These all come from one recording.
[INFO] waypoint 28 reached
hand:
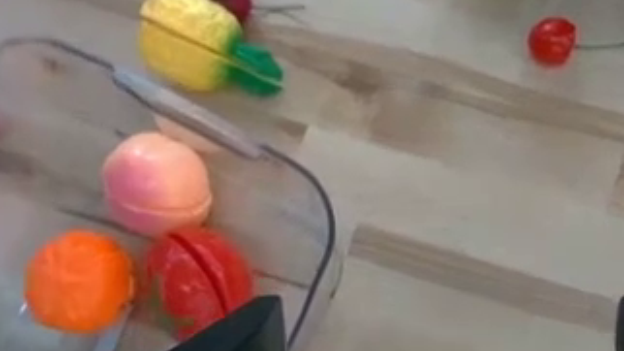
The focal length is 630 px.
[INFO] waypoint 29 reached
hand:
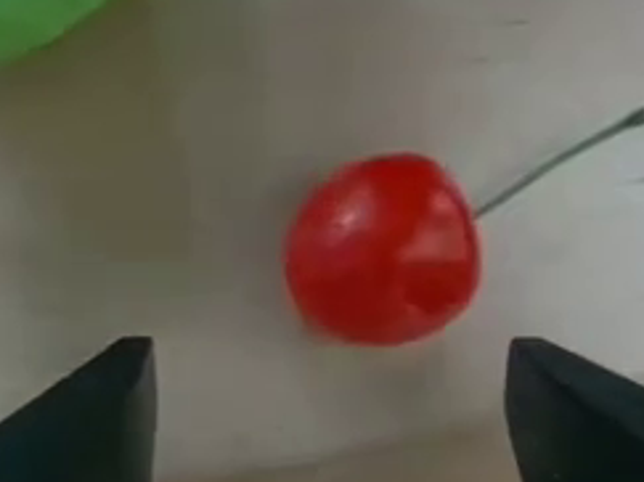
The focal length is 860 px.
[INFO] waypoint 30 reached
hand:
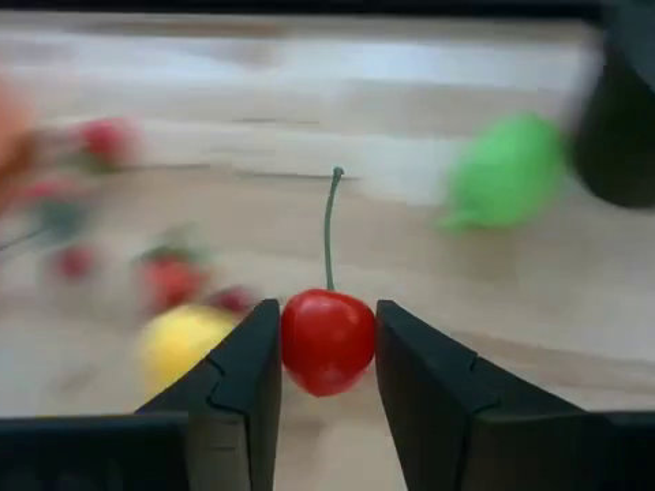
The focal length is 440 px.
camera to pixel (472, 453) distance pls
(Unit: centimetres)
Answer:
I'd estimate 6 cm.
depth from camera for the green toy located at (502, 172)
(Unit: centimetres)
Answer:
Its depth is about 23 cm.
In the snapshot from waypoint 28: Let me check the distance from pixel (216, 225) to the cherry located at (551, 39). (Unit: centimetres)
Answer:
It's about 21 cm.
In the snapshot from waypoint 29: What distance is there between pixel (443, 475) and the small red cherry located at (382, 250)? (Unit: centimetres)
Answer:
Roughly 4 cm in a straight line.
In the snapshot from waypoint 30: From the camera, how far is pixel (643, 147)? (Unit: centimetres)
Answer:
Close to 21 cm.
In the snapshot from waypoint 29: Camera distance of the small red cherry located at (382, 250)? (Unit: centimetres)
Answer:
11 cm from the camera.
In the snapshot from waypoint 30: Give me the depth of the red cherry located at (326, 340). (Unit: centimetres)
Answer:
The depth is 10 cm.
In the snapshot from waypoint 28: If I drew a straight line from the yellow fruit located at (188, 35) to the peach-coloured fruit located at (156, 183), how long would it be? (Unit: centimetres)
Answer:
Estimated: 8 cm.
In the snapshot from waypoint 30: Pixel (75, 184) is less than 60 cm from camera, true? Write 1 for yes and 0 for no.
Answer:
1
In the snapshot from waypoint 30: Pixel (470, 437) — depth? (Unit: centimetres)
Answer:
6 cm, roughly.
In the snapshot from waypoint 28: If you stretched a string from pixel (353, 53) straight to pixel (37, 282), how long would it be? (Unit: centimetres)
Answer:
Approximately 20 cm.
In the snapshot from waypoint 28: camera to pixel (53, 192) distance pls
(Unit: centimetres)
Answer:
The depth is 38 cm.
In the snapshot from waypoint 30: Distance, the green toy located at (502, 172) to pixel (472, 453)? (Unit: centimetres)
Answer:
Roughly 19 cm.
